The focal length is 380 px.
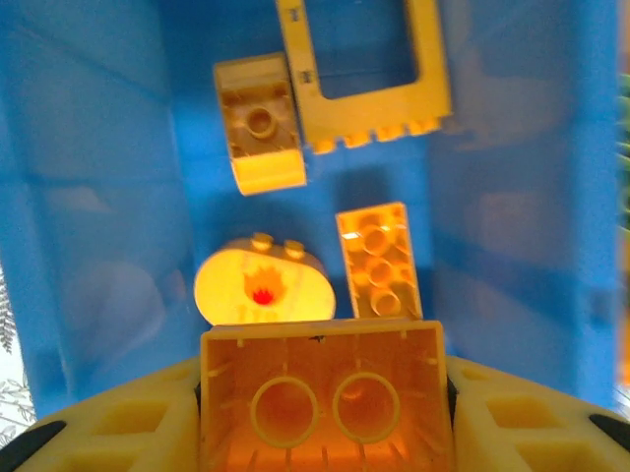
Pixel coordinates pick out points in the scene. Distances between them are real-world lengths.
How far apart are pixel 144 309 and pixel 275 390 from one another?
0.277 feet

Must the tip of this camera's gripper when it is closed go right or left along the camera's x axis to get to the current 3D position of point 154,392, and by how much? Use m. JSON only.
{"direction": "left", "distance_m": 0.033}

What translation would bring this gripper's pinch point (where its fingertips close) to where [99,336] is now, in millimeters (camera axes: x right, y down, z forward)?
(-65, -6, 15)

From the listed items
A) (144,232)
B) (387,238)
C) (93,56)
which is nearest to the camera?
(93,56)

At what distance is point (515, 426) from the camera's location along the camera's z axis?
0.213 feet

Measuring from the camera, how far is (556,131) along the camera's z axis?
3.94 inches

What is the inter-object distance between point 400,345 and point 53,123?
4.01 inches

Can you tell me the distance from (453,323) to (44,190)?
170 mm

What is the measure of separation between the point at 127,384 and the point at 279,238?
130 mm

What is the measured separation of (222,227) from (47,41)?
11.2cm

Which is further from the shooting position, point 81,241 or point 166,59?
point 166,59

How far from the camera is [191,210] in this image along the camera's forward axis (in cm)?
19.6

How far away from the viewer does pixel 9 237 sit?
8.9 cm

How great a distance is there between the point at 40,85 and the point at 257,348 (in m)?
0.09

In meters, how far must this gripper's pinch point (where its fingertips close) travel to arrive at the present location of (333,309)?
0.08

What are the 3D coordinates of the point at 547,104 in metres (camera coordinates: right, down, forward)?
(0.062, -0.036, 0.103)

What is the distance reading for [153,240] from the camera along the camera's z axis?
0.497ft

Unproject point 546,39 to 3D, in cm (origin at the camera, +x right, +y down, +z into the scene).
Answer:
(6.0, -5.2, 10.0)

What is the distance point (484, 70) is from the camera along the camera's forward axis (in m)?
0.13

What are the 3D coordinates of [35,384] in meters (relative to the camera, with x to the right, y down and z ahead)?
(-0.070, 0.037, 0.095)

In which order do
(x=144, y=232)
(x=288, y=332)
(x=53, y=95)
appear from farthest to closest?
(x=144, y=232) → (x=53, y=95) → (x=288, y=332)

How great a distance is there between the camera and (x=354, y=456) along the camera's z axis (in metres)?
0.08

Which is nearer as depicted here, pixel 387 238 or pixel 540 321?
pixel 540 321

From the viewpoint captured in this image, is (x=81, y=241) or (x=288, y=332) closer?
(x=288, y=332)

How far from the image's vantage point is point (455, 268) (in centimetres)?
17.6

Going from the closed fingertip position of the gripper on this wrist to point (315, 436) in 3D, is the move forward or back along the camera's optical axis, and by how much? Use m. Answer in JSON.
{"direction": "back", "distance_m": 0.019}

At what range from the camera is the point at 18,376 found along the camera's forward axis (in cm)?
21.0
